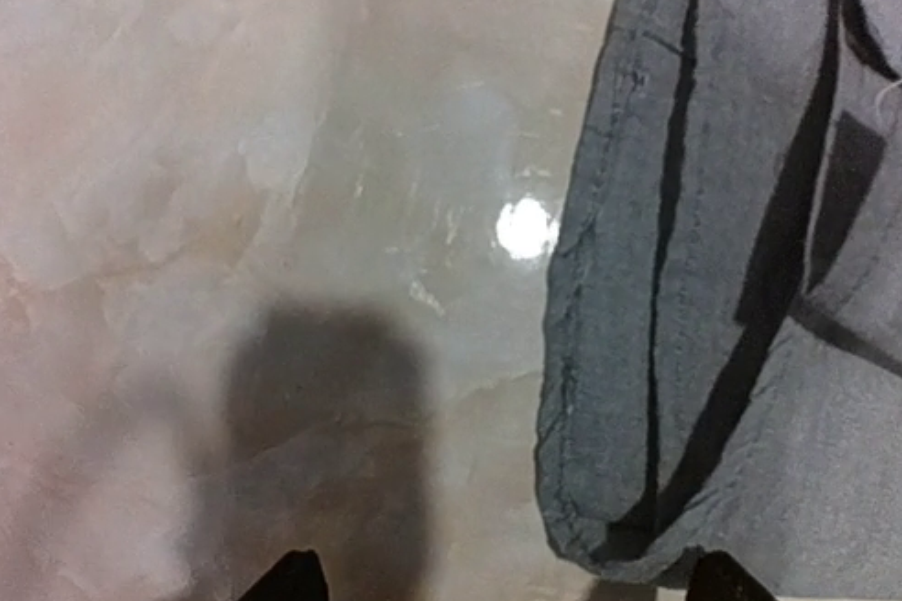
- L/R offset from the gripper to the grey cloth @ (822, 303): 2.2 in to the right
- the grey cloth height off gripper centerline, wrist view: 1.5 in up
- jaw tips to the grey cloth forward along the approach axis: 1.1 in
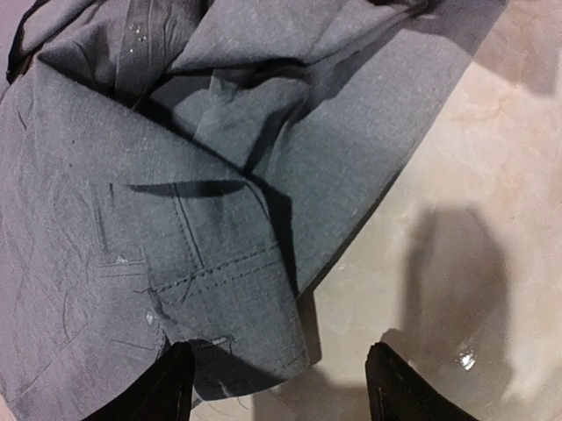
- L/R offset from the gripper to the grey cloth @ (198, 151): 1.1 in to the left
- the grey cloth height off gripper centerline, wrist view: 2.4 in up
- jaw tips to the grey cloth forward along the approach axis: 1.4 in
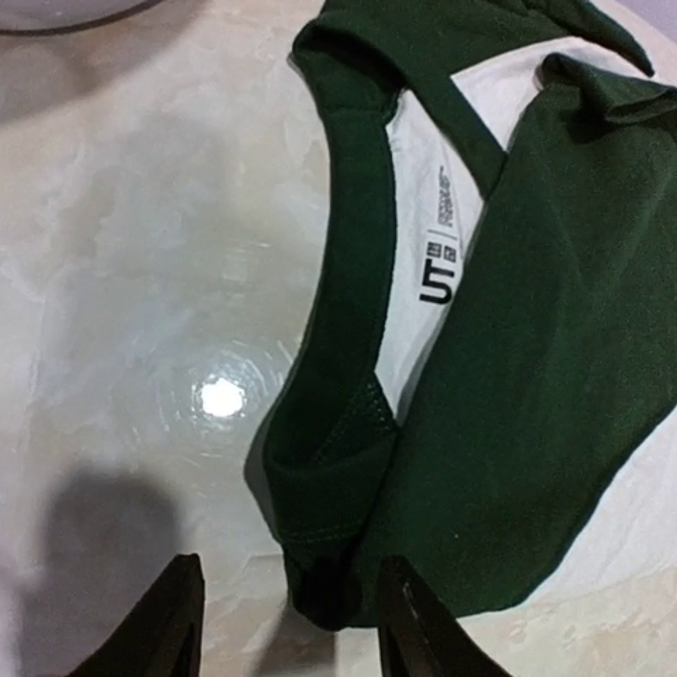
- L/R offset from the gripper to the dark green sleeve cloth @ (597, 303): 4.9 in to the right
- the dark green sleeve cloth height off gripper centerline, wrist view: 1.1 in up
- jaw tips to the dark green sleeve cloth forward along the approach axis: 3.7 in
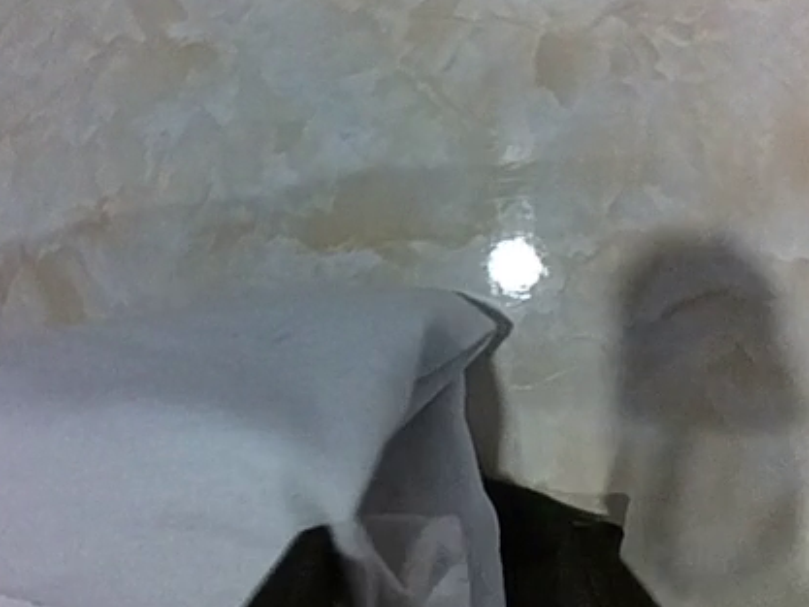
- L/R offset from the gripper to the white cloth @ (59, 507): 4.6 in to the left
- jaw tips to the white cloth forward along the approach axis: 2.0 in
